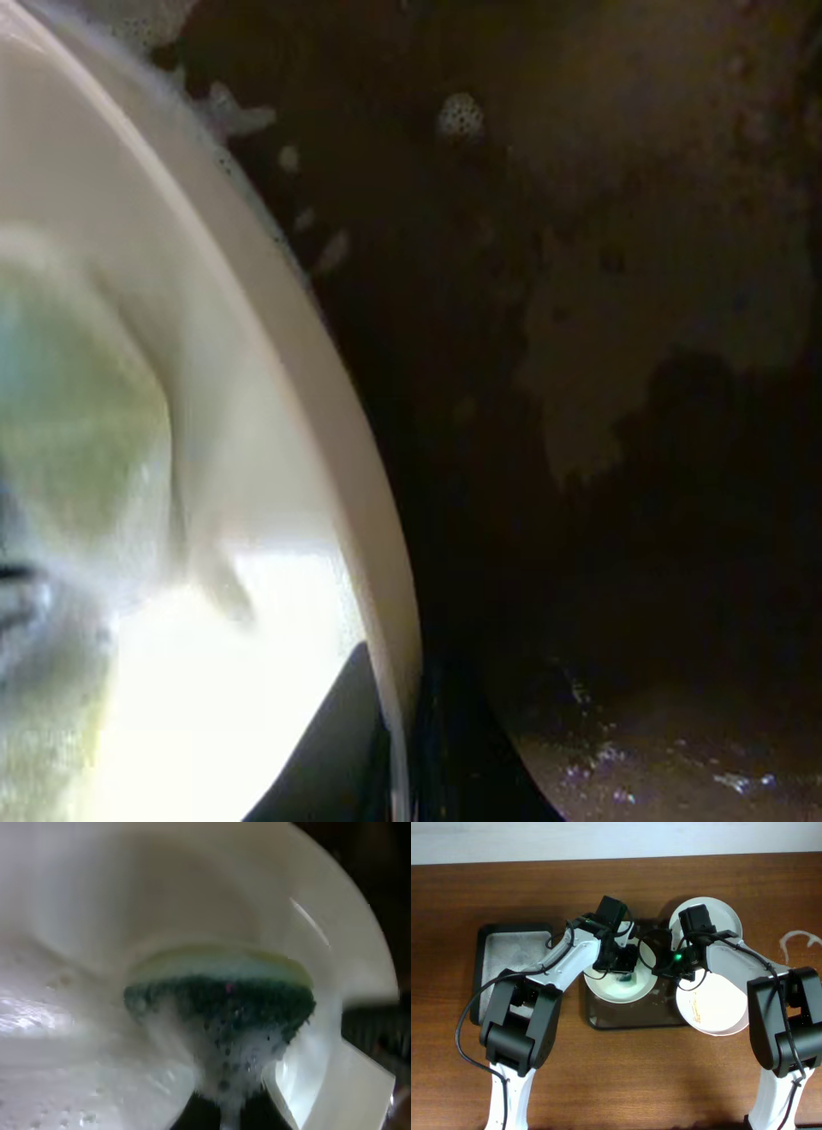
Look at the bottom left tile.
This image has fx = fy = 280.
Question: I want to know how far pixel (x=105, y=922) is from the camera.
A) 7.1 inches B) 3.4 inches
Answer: B) 3.4 inches

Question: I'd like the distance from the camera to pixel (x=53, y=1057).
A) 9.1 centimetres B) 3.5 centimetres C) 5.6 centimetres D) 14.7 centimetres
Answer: A) 9.1 centimetres

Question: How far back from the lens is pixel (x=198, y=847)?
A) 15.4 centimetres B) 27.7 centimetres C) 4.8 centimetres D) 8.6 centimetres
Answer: D) 8.6 centimetres

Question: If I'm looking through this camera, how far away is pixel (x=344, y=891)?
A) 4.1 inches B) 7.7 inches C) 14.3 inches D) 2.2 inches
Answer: A) 4.1 inches

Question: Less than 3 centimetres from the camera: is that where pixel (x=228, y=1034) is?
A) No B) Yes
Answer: A) No

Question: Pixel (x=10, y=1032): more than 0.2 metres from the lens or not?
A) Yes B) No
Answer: B) No

